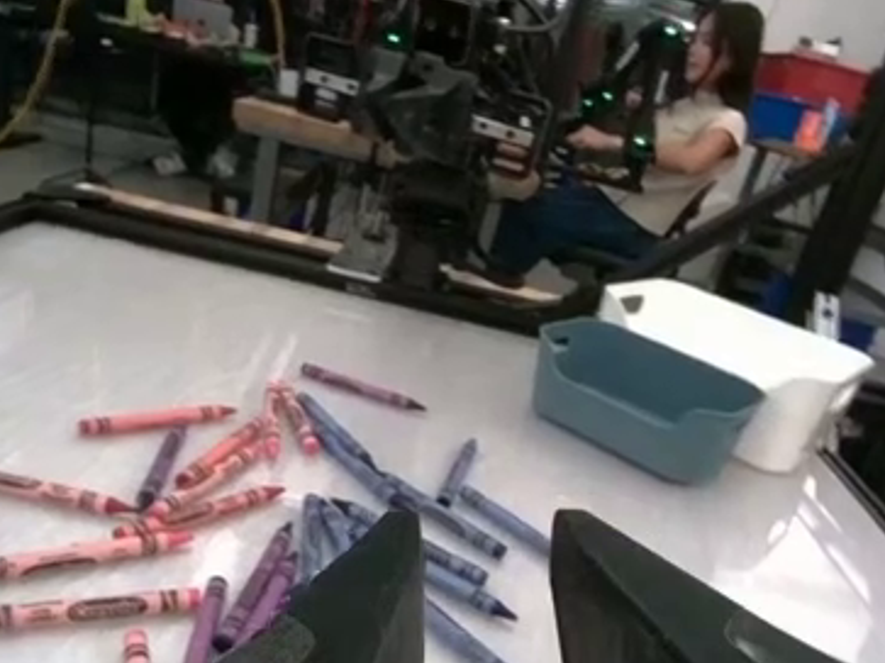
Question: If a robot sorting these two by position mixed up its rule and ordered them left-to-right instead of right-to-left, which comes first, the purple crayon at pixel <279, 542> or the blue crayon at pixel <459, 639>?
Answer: the purple crayon

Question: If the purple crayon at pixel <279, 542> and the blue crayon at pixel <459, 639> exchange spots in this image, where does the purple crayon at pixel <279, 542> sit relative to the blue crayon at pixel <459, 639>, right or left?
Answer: right

